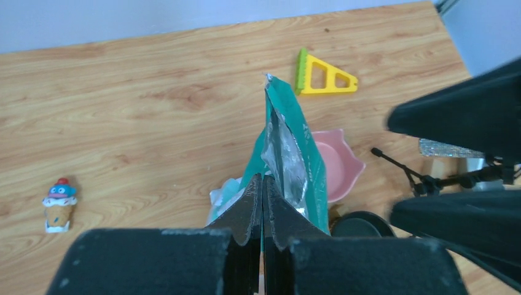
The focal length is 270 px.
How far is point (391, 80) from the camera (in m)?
0.61
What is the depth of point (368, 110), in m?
0.57
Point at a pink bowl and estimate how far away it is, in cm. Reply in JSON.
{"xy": [344, 166], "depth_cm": 49.4}
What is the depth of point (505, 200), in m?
0.08
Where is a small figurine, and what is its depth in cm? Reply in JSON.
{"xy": [60, 200], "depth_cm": 38.9}
